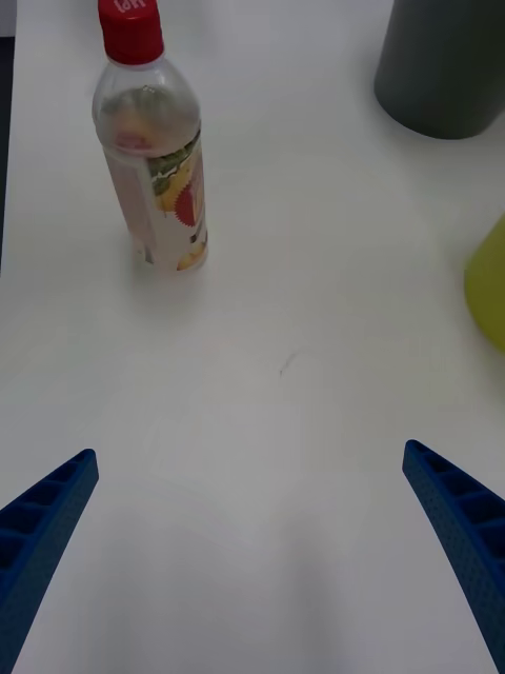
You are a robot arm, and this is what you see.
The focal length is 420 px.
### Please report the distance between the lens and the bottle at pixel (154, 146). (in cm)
About 24.8 cm from the camera.

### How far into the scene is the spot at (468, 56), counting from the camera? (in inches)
It's 15.3 in away.

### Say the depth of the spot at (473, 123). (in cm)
Maybe 46.1 cm.

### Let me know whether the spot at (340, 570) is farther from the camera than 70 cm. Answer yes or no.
no

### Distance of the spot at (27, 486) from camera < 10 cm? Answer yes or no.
no

